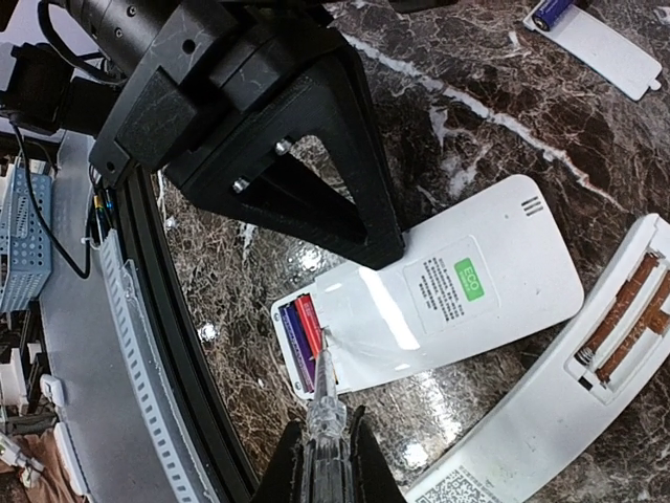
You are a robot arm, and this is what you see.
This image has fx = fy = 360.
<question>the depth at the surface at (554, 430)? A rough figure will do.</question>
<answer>9cm</answer>
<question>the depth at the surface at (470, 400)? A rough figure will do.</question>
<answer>13cm</answer>
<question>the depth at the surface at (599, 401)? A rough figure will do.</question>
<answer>9cm</answer>
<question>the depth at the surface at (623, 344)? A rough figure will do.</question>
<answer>8cm</answer>
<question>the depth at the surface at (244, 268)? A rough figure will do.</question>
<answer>21cm</answer>
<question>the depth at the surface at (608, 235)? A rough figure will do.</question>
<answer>11cm</answer>
